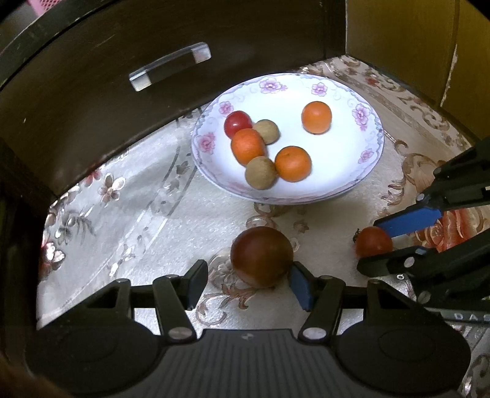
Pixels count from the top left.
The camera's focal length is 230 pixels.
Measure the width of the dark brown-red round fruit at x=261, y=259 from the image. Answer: 3.9 cm.
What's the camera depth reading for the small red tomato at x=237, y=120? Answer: 20.5 cm.
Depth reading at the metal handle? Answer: 19.0 cm.
